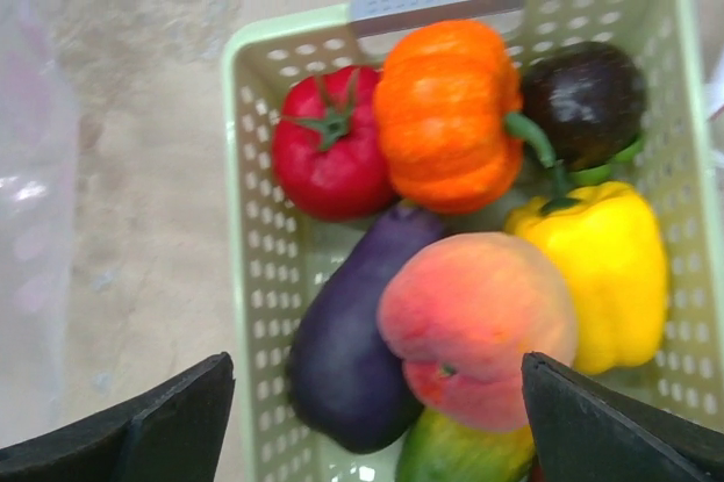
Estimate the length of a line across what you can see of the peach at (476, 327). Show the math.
Real size ≈ 7.8 cm
Edge pixels: (424, 402), (533, 247)
Size in pixels = √((533 - 424)² + (402 - 247)²) = 189 px
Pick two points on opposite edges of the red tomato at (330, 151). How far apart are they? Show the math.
Real size ≈ 7.3 cm
Edge pixels: (320, 76), (340, 221)
Size in pixels = √((340 - 320)² + (221 - 76)²) = 146 px
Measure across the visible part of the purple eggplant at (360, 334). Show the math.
Real size ≈ 11.5 cm
Edge pixels: (346, 450), (375, 220)
Size in pixels = √((375 - 346)² + (450 - 220)²) = 232 px
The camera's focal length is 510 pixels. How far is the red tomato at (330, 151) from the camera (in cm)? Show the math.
Distance = focal length × real size / size in pixels = 510 × 7.3 / 146 = 25.5 cm
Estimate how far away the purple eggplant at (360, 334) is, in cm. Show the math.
Distance = focal length × real size / size in pixels = 510 × 11.5 / 232 = 25.3 cm
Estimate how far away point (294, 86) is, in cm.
27.8
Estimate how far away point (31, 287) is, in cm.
35.3
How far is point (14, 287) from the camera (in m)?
0.355
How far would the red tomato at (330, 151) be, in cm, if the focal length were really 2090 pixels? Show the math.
Distance = focal length × real size / size in pixels = 2090 × 7.3 / 146 = 104.5 cm
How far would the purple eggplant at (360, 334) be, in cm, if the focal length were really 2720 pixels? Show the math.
Distance = focal length × real size / size in pixels = 2720 × 11.5 / 232 = 134.8 cm
